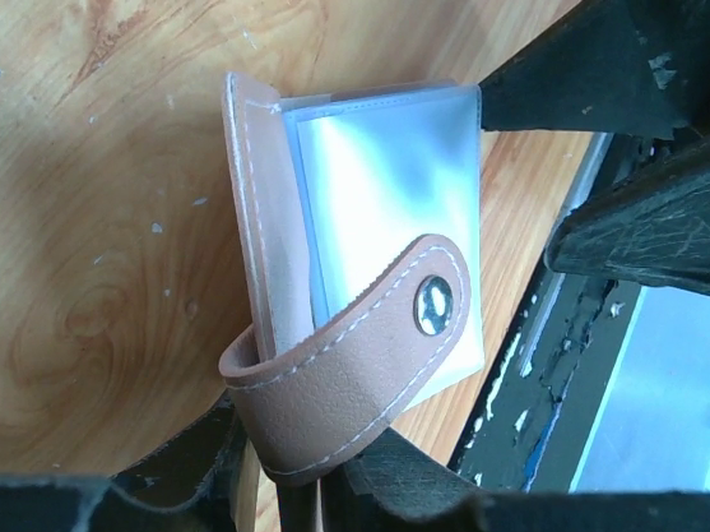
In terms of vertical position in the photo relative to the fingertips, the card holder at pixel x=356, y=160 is further up.
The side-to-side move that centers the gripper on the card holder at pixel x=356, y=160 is 0.017 m to the right.
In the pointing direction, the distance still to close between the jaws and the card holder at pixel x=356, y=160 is 0.045 m.
